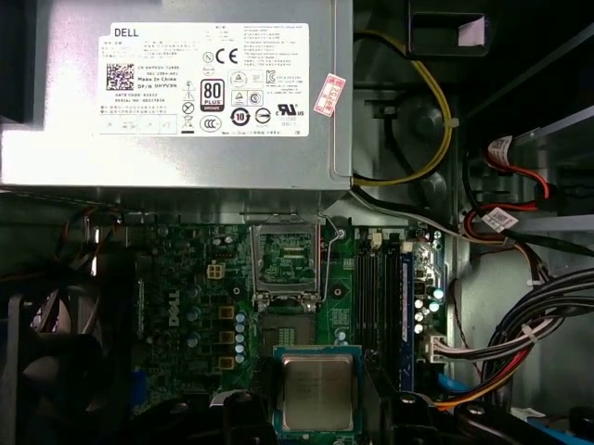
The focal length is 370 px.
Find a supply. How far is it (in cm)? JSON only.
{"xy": [187, 167], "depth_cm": 13.4}
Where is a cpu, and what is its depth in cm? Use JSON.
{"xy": [317, 390], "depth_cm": 15.1}
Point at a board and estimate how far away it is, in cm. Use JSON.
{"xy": [187, 305], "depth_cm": 27.3}
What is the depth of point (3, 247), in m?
0.163
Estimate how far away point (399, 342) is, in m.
0.260
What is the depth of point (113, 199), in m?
0.187
